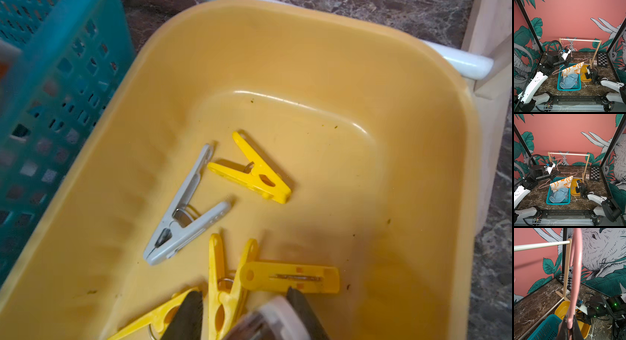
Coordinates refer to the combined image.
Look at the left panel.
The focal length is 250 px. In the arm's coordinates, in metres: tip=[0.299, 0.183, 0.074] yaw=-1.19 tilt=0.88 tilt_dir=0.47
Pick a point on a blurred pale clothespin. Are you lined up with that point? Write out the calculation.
Blurred pale clothespin: pixel (281, 321)
Spot straight below the gripper: (250, 294)
Offset right in the image: about 0.014 m
Offset up in the image: about -0.003 m
Image right, in the arm's axes = (cos(yaw), sin(yaw)) = (cos(-1.19), sin(-1.19)) = (0.372, -0.928)
Image up, in the arm's axes = (-sin(yaw), cos(yaw)) = (0.928, 0.372)
Move = offset right * image right + offset up * image up = 0.014 * (0.372, -0.928) + (-0.003) * (0.928, 0.372) = (0.002, -0.014) m
New position = tip + move = (0.299, 0.183) + (0.002, -0.014) = (0.301, 0.169) m
Distance to move = sqrt(0.002^2 + (-0.014)^2) = 0.014 m
Lined up (within 0.02 m)? 0.014 < 0.02, so yes
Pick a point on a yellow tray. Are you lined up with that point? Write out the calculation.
Yellow tray: pixel (390, 85)
Spot straight below the gripper: (250, 294)
Offset right in the image: about 0.080 m
Offset up in the image: about 0.100 m
Image right, in the arm's axes = (cos(yaw), sin(yaw)) = (cos(-1.19), sin(-1.19)) = (0.372, -0.928)
Image up, in the arm's axes = (-sin(yaw), cos(yaw)) = (0.928, 0.372)
Move = offset right * image right + offset up * image up = 0.080 * (0.372, -0.928) + 0.100 * (0.928, 0.372) = (0.123, -0.037) m
New position = tip + move = (0.299, 0.183) + (0.123, -0.037) = (0.422, 0.146) m
Distance to move = sqrt(0.123^2 + (-0.037)^2) = 0.128 m
Lined up (within 0.02 m)? 0.128 >= 0.02, so no
